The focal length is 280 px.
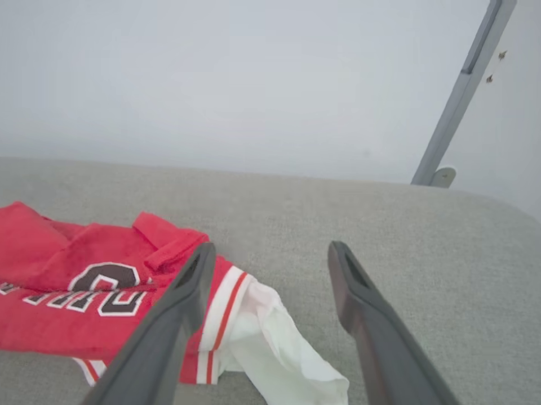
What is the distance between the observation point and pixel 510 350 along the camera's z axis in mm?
225

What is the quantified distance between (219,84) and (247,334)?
0.427 meters

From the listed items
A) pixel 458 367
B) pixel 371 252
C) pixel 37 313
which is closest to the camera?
pixel 37 313

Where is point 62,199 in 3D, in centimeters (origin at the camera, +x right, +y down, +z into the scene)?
(-27.9, -0.4, 36.6)

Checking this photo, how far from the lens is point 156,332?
0.067 m

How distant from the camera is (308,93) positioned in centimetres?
48.2

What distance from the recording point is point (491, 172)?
61.3 centimetres

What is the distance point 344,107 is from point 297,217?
0.255 metres

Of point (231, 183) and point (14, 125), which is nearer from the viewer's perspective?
point (231, 183)

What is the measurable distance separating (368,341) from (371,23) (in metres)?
0.458

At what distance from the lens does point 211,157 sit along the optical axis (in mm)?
592

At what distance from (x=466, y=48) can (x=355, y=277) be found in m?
0.477

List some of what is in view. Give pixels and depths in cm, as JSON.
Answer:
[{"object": "pale wall", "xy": [186, 84], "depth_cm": 49.4}, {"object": "grey metal post", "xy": [460, 95], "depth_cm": 50.8}]

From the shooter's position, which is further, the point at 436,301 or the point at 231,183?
the point at 231,183

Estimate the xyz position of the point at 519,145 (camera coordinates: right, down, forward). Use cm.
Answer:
(50.5, -11.5, 56.4)

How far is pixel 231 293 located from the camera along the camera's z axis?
18.2 centimetres

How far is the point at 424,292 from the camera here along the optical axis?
263 millimetres

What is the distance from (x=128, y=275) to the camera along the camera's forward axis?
222 mm
